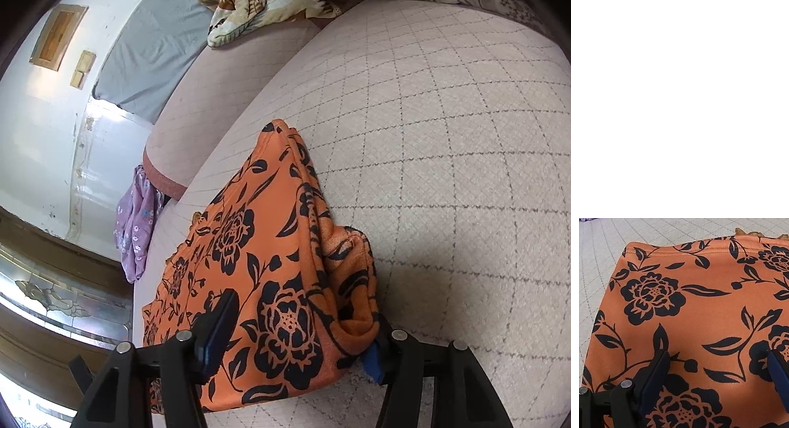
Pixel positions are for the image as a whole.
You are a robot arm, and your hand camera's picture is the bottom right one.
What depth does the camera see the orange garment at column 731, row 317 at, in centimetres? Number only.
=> 13.5
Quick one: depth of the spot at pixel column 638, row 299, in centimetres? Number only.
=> 16.3
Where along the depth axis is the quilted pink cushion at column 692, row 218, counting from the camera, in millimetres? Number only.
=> 288
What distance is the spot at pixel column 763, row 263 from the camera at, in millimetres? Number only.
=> 167
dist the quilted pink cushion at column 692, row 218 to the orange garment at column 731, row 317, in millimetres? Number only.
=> 265
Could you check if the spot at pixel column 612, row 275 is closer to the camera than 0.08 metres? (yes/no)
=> No
